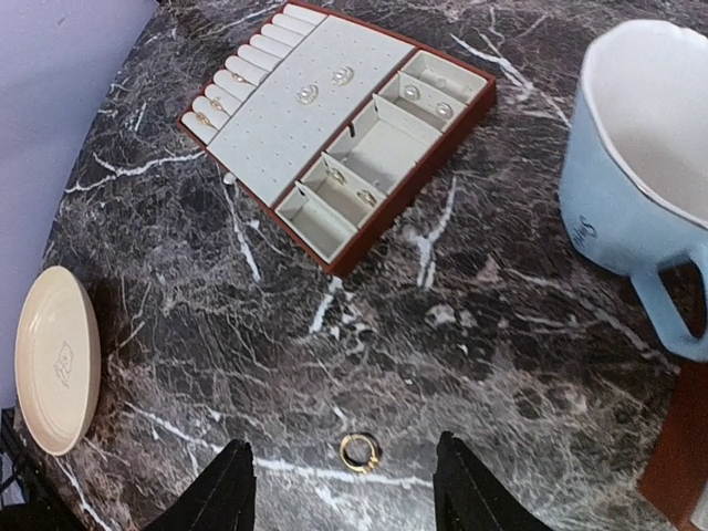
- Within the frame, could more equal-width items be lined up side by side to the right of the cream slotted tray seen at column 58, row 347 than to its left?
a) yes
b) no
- a) yes
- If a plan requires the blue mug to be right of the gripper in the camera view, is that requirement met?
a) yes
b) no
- a) yes
